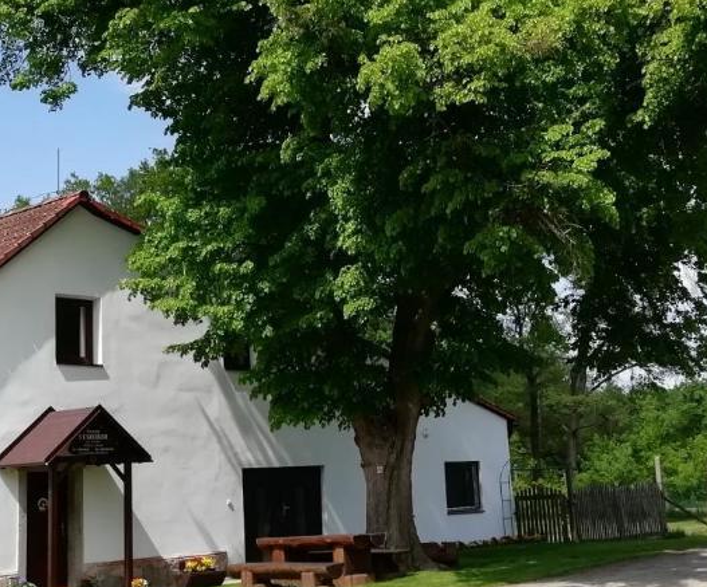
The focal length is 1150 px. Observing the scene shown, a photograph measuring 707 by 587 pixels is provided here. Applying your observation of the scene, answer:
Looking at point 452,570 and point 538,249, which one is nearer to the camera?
point 538,249

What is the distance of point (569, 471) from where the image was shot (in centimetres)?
3130

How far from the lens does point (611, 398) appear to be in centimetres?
4951

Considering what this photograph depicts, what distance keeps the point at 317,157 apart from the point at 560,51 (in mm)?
3852

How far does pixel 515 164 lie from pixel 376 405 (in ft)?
22.0

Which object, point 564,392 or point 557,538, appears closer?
point 557,538

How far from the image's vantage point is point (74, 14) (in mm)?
18624

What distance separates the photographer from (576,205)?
15.3 m

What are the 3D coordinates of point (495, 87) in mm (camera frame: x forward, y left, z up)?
(15000, -1849, 2689)

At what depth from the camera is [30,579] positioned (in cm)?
1968

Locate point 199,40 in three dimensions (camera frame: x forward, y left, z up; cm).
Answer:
(1691, 229, 376)

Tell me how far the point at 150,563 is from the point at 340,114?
32.1 ft

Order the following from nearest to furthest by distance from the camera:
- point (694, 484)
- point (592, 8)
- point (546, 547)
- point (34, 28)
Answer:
point (592, 8) → point (34, 28) → point (546, 547) → point (694, 484)

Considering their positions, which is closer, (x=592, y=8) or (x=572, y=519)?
(x=592, y=8)

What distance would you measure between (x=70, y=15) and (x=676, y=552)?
14575mm

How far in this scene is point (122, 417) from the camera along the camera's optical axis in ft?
71.0

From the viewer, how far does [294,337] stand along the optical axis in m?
19.3

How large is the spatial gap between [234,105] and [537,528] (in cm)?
1469

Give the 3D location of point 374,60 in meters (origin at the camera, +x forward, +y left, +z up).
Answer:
(14.21, -0.26, 2.89)

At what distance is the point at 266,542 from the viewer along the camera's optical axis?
20135mm

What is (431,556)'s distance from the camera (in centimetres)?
2207

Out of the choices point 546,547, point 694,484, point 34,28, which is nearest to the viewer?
point 34,28

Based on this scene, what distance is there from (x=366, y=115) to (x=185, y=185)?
154 inches
